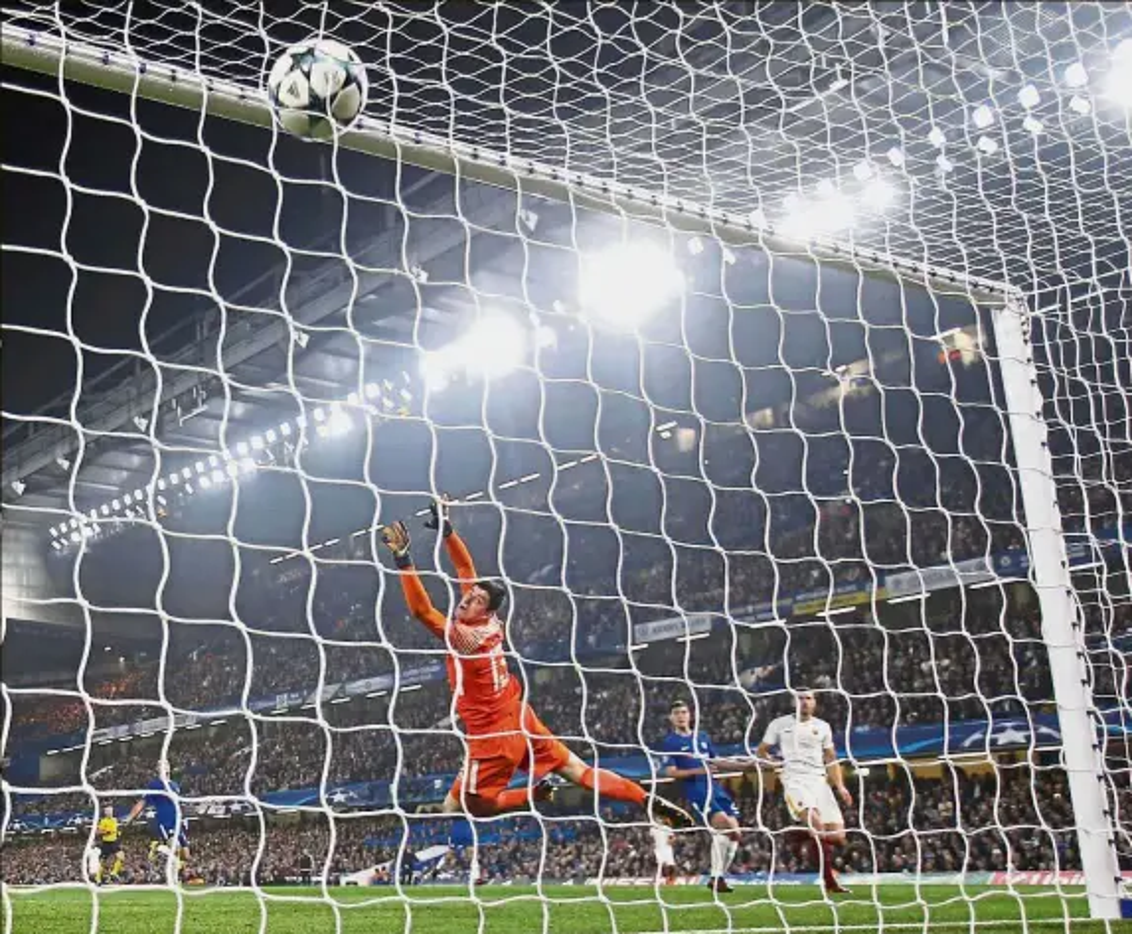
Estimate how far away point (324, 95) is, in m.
3.271
